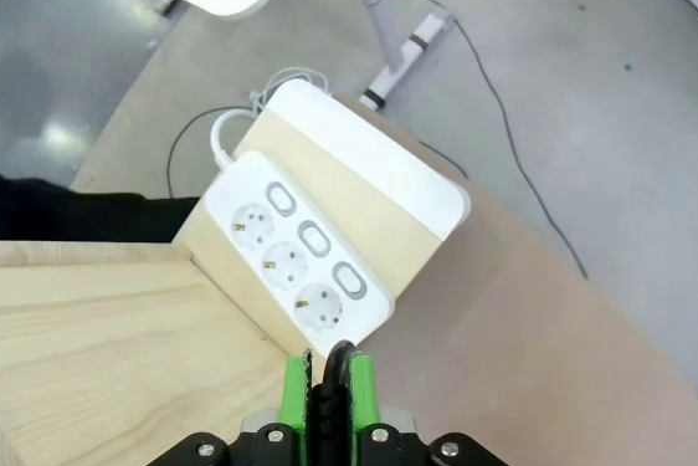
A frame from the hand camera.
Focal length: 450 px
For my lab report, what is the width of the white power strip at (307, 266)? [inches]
2.8in
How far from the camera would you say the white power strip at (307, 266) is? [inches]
13.6in
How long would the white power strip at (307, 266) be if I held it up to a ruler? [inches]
6.8in
